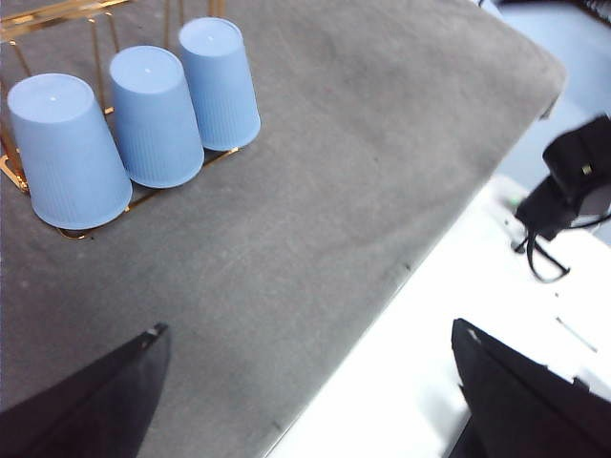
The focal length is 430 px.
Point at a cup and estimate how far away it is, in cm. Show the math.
Pixel: (79, 185)
Opposite edges: (50, 73), (89, 227)
Size in the image = √((89 - 50)² + (227 - 73)²) = 159 px
Physical size ≈ 12.5 cm
Depth = focal length × physical size / size in the image = 430 × 12.5 / 159 = 33.8 cm
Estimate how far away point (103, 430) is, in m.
0.090
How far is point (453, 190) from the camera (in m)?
0.580
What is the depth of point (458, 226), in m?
0.544
